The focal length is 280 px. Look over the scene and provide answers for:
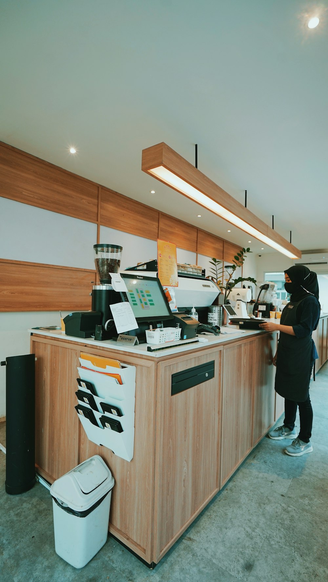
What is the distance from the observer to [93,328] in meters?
1.58

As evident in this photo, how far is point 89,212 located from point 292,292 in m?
2.72

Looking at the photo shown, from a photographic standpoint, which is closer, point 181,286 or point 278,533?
point 278,533

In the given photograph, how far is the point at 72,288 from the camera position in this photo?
3.52 metres

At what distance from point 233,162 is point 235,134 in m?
0.57

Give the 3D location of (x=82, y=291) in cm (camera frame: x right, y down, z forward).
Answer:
(-107, 1, 363)

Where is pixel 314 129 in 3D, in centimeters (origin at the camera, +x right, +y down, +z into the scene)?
(142, -153, 262)

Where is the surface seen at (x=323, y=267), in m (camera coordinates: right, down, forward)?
(4.87, -0.73, 8.48)

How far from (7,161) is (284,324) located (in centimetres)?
319

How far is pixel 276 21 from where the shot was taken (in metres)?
1.59

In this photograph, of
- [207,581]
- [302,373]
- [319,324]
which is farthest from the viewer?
[319,324]

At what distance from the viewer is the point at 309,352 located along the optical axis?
2.29 m

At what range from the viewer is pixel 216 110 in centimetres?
239

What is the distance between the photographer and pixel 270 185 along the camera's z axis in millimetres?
3900

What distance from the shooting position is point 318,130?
8.67ft

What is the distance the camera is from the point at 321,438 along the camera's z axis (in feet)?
8.49

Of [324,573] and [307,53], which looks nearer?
[324,573]

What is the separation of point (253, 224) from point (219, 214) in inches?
27.3

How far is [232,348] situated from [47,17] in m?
2.31

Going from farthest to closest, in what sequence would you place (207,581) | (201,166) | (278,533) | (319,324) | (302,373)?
(319,324)
(201,166)
(302,373)
(278,533)
(207,581)

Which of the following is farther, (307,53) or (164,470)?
(307,53)

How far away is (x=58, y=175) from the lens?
133 inches

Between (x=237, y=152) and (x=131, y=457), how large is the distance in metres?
3.07
